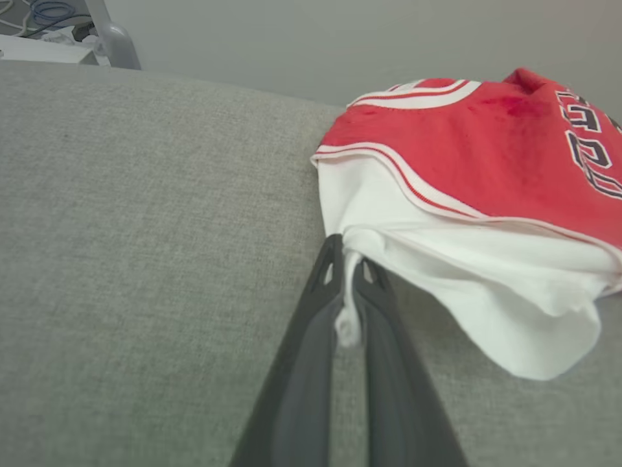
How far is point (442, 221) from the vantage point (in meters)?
0.143

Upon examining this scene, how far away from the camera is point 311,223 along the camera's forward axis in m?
0.156

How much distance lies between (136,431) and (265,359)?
1.76 inches

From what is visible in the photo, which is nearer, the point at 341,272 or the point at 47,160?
the point at 341,272

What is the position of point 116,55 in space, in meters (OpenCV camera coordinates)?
(-0.292, -0.268, 0.475)

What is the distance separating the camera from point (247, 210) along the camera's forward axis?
0.156m

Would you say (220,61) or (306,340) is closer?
(306,340)

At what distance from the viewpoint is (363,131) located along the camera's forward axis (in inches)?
6.93

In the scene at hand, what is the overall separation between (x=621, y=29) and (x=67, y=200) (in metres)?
0.517

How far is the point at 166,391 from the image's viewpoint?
11.0 centimetres

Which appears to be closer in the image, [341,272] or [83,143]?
[341,272]

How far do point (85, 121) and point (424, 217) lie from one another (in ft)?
0.632

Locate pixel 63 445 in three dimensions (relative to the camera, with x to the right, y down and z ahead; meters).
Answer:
(-0.076, 0.065, 0.100)

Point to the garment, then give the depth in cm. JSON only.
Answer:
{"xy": [504, 161], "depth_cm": 17.0}

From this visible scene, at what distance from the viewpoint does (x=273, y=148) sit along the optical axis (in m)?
0.186

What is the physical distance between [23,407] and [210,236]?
8.4cm

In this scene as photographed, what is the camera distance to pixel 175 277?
13.3 cm

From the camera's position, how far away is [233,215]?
0.503ft
